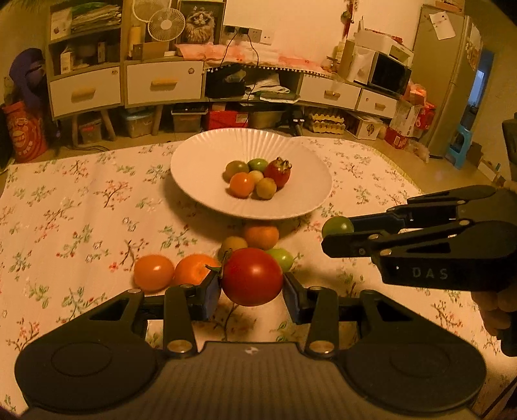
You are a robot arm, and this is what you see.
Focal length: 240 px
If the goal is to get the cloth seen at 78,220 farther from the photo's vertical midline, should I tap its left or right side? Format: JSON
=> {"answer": "right"}
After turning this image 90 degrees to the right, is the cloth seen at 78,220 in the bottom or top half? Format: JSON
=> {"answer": "top"}
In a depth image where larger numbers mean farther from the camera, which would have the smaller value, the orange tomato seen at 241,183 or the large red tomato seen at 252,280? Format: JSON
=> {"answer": "the large red tomato"}
